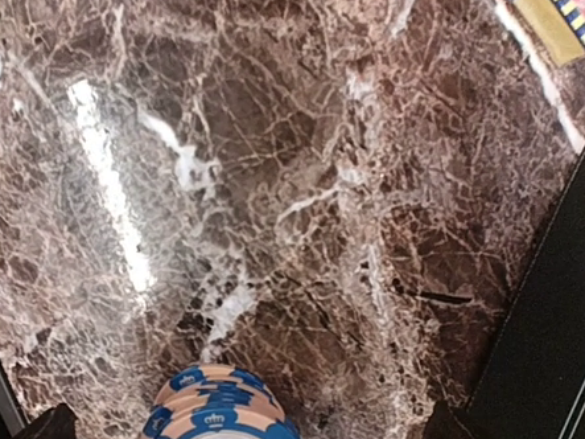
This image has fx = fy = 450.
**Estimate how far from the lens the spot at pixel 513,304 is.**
12.9 cm

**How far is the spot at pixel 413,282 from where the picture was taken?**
12.9 cm

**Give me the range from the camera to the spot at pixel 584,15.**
10.7 cm

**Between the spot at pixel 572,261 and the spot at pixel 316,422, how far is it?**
9.7 cm

